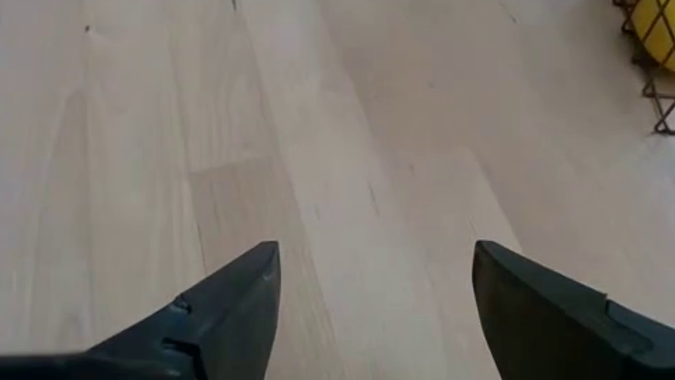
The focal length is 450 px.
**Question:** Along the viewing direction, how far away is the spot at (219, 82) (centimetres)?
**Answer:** 24.4 cm

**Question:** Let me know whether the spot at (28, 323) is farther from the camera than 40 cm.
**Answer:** no

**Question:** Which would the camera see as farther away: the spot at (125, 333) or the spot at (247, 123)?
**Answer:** the spot at (247, 123)

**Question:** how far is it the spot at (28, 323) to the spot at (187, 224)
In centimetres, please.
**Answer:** 7.1 cm

